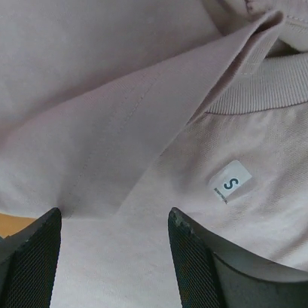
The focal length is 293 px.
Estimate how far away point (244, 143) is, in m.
0.141
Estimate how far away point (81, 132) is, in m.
0.137
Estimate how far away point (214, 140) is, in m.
0.141
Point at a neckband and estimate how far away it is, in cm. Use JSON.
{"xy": [286, 86], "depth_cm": 12.0}
